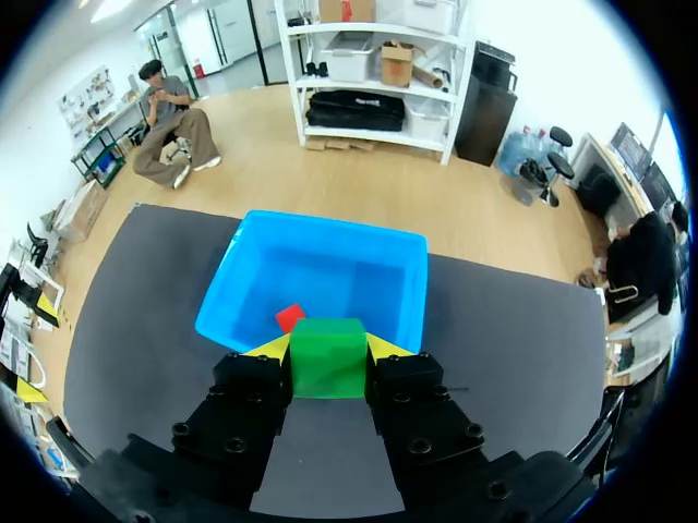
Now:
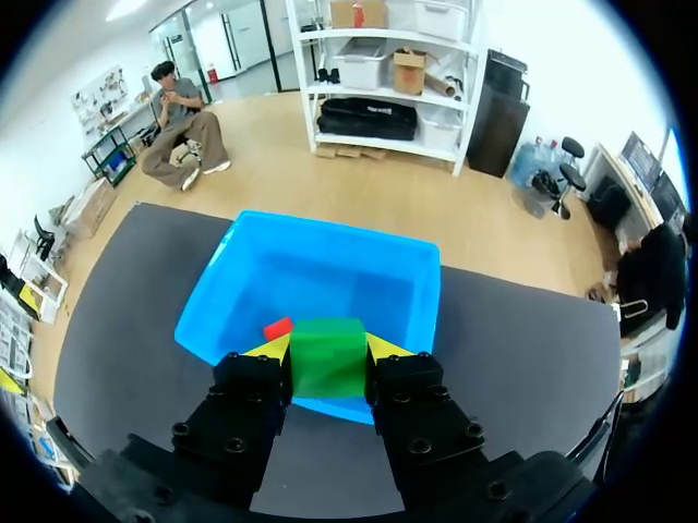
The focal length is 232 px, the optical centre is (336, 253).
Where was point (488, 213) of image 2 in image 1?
[476, 201]
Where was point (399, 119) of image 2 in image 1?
[387, 110]
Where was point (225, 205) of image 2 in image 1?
[216, 201]
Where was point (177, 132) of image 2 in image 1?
[166, 130]
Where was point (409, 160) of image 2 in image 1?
[398, 151]
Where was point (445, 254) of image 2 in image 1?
[433, 243]
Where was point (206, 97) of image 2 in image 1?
[193, 93]
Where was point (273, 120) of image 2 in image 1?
[261, 114]
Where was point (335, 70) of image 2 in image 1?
[323, 64]
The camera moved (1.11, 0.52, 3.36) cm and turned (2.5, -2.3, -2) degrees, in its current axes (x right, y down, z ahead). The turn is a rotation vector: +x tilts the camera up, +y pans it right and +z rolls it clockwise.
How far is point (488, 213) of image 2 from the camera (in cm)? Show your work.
Same point in image 1: (476, 201)
Lens distortion: too large to triangulate
Depth ≈ 124.8 cm
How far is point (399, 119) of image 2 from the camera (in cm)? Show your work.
Same point in image 1: (387, 110)
Lens distortion: too large to triangulate
Depth ≈ 136.5 cm
